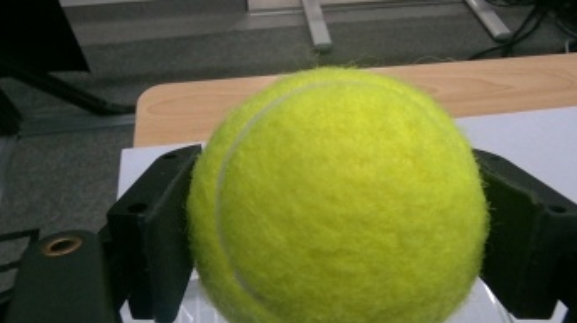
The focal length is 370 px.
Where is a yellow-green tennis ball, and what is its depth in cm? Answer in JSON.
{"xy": [335, 203], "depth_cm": 7.2}
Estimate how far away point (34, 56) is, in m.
1.008
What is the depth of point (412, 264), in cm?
7.4
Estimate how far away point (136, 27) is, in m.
1.519
